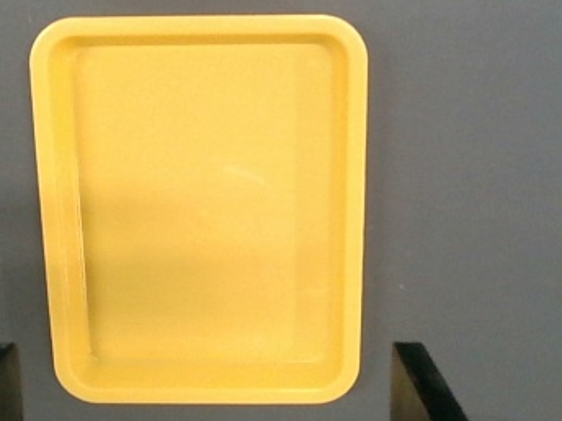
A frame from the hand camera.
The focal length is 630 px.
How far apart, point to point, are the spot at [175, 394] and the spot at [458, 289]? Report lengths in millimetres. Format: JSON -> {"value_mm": 266}
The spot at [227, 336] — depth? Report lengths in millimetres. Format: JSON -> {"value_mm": 584}
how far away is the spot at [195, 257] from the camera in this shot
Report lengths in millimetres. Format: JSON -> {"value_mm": 560}
